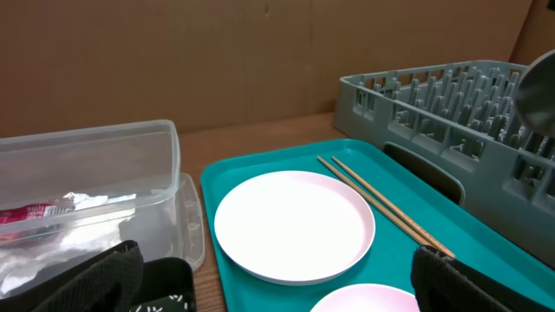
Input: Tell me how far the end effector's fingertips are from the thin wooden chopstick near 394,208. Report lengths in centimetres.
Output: approximately 31.3 centimeters
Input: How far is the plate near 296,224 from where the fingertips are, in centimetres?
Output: approximately 25.5 centimeters
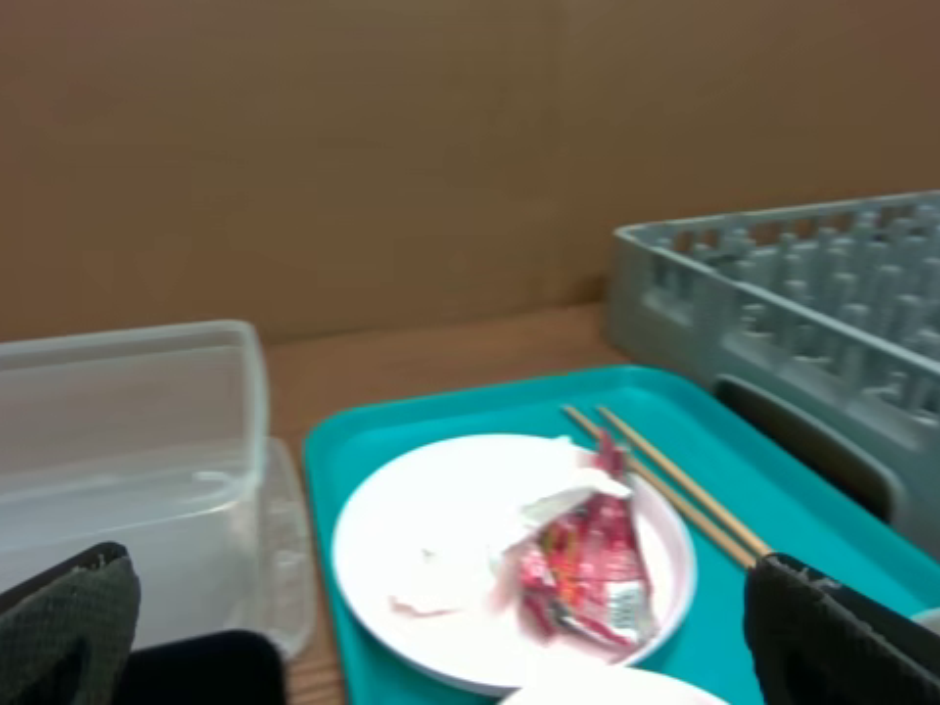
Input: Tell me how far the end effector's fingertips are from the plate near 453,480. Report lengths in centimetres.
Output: approximately 30.7 centimeters
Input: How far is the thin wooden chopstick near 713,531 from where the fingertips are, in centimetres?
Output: approximately 31.6 centimeters
